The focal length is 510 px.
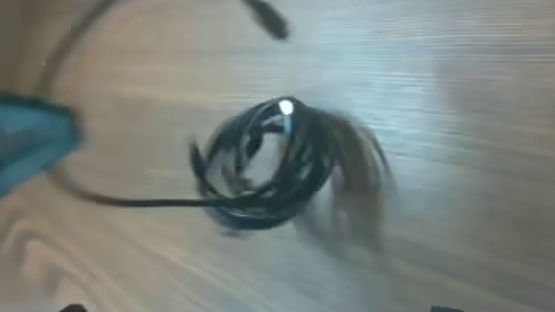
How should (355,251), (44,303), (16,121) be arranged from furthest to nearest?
(44,303), (355,251), (16,121)

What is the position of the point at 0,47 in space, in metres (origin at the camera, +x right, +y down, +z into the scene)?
(-0.468, -0.183, 0.842)

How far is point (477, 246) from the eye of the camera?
287mm

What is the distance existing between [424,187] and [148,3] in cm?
40.4

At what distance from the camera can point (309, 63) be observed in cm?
39.2

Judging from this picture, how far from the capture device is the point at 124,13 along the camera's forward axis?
0.612 meters

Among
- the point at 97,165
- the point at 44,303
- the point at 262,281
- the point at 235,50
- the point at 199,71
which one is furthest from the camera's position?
the point at 44,303

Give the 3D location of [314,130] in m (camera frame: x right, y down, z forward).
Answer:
(0.026, -0.018, 0.357)

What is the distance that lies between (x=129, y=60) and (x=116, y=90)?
39mm

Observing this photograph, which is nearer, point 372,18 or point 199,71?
point 372,18

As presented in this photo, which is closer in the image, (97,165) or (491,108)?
(491,108)

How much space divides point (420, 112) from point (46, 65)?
63.3cm

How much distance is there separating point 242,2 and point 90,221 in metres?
0.323

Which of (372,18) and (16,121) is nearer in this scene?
(16,121)

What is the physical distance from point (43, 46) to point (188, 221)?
1.586 ft

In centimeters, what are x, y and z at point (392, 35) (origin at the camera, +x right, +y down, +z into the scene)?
(7.8, -8.1, 34.3)

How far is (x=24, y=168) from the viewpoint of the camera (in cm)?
20.8

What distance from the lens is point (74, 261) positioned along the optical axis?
61.3cm

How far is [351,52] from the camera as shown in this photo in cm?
36.5

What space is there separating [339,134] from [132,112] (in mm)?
290

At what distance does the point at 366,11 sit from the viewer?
1.185 feet

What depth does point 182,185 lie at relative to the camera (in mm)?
481

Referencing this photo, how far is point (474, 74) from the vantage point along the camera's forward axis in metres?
0.301
